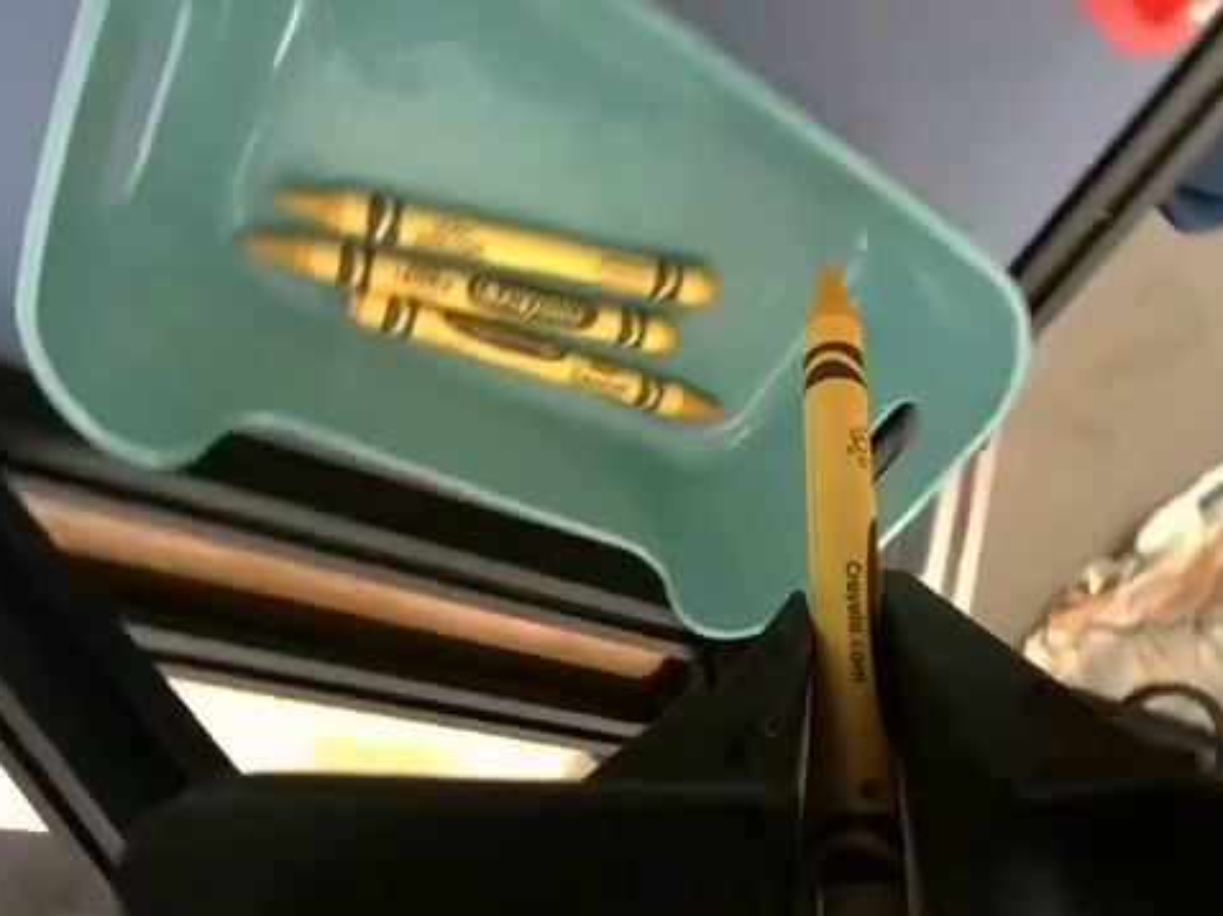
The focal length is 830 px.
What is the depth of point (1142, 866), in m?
0.039
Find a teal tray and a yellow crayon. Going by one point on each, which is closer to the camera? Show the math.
Teal tray: at (190, 385), depth ≈ 14.0 cm
Yellow crayon: at (840, 548), depth ≈ 9.6 cm
Compare the depths: 9.6 < 14.0
Closer to the camera: yellow crayon
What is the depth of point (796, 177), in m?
0.180
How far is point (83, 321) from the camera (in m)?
0.120
